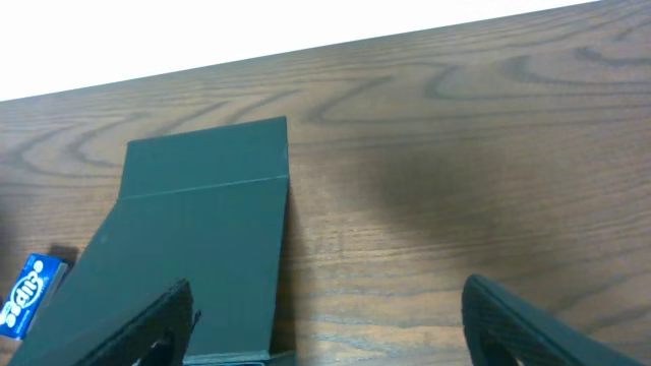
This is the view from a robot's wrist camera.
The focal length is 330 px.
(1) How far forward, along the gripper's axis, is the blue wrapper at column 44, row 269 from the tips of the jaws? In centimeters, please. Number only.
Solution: 19.0
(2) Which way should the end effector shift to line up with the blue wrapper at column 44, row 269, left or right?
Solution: left
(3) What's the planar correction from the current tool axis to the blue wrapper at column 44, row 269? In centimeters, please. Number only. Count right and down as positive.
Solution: (-28.3, 14.8)
